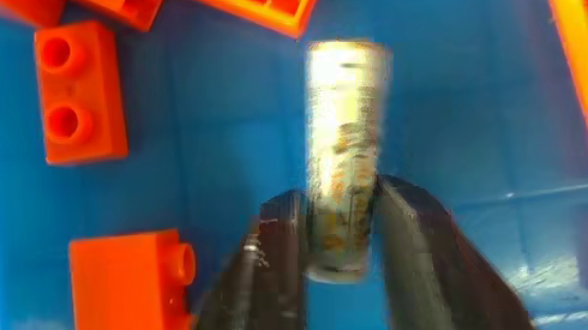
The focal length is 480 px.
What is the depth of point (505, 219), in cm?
11.6
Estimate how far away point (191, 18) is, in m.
0.125
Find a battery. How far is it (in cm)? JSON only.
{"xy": [347, 83], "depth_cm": 9.5}
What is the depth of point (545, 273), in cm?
11.6
